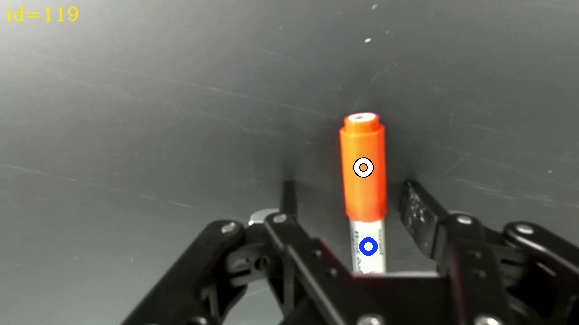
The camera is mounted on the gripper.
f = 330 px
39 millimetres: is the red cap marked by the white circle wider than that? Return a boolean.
false
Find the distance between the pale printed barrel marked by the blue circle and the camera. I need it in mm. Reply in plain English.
It's about 164 millimetres away.
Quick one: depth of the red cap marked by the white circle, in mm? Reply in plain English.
147 millimetres.
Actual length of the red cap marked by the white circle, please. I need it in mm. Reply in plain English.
51 millimetres end to end.
